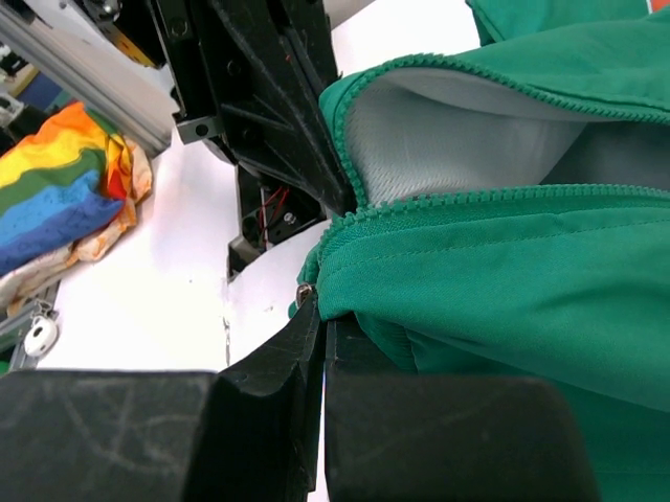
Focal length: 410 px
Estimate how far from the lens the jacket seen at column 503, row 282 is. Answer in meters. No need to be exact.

0.11 m

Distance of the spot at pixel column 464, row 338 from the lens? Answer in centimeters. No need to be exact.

10 cm

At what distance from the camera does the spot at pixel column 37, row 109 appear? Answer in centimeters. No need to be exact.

116 cm

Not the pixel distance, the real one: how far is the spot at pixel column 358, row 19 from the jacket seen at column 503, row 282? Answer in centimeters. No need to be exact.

61 cm

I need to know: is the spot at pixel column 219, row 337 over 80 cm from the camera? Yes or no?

No

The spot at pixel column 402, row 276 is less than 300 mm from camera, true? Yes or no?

Yes

